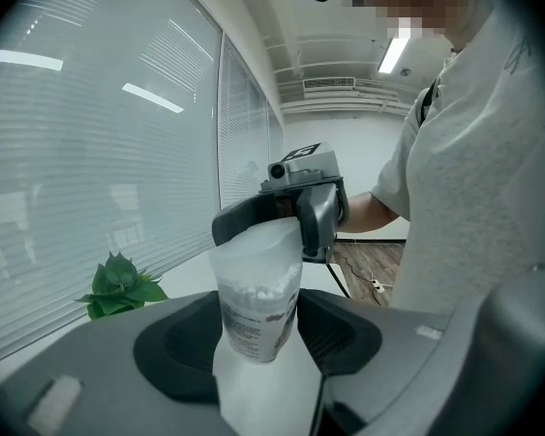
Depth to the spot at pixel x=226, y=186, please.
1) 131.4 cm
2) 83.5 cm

2

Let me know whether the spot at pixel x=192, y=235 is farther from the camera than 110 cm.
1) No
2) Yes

1

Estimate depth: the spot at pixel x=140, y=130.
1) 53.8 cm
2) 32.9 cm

2

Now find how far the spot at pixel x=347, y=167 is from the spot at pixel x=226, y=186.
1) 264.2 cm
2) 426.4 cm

1

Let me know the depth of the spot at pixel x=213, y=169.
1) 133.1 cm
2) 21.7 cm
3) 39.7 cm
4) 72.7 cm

4

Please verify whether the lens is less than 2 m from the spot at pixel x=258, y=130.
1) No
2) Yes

2

